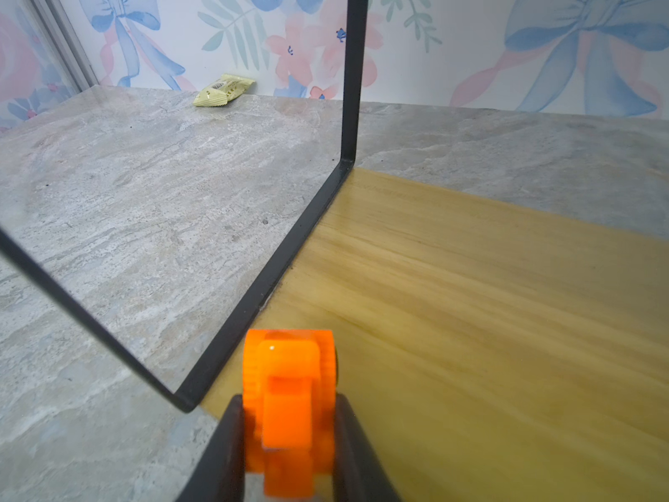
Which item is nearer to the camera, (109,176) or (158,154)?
(109,176)

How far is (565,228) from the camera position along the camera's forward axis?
0.204m

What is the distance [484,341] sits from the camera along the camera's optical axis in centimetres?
14.9

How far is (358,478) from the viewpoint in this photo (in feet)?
0.205

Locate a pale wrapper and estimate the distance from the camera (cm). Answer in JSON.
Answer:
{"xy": [224, 90], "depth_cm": 35.3}

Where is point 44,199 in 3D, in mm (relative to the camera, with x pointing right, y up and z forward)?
(-273, 46, 224)

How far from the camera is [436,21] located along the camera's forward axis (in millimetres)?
325

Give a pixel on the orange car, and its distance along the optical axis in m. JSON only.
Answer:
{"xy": [287, 391], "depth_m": 0.070}

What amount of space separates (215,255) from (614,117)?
397 millimetres

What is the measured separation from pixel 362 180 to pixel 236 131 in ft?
0.559

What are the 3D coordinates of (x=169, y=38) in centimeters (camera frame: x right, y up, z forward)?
(-24.2, 29.3, 37.9)

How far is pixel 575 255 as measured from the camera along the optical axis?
18.8cm

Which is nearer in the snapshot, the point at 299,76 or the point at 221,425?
the point at 221,425

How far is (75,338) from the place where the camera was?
0.144m

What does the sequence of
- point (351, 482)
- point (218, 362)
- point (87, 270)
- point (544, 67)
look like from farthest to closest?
point (544, 67) → point (87, 270) → point (218, 362) → point (351, 482)

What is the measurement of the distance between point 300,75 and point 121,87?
336mm

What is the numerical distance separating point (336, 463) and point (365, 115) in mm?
325

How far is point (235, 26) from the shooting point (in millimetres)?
355

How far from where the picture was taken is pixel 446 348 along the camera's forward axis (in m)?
0.145
